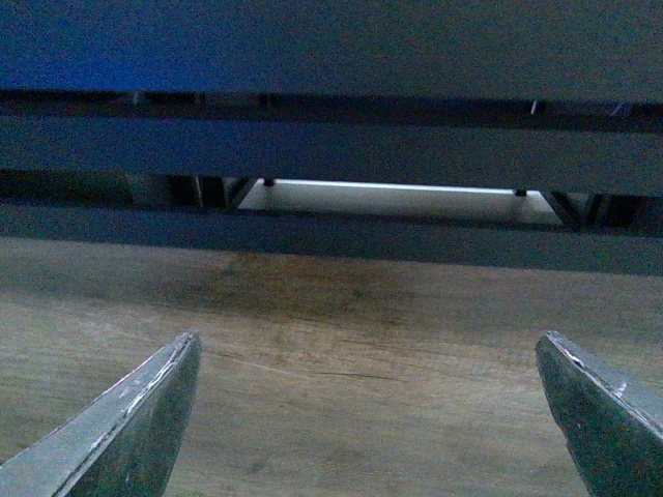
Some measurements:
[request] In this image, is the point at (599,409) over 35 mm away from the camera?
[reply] Yep.
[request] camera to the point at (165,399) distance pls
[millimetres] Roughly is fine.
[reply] 82
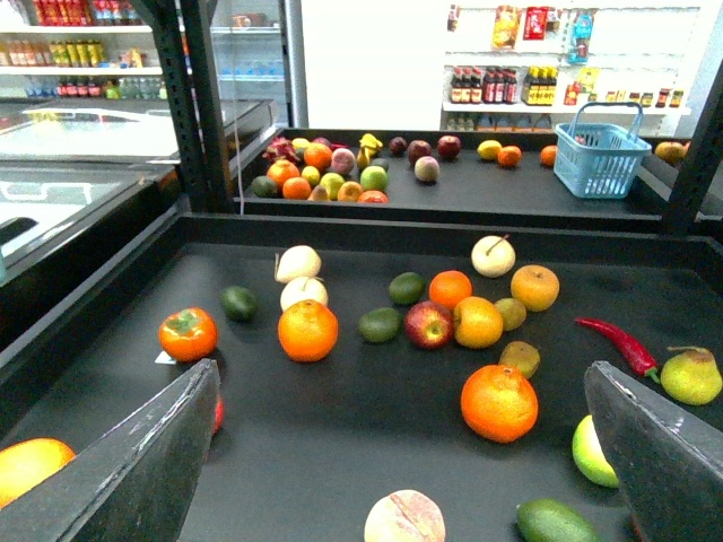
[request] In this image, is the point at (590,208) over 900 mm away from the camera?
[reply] Yep.
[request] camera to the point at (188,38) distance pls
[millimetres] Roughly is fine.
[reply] 897
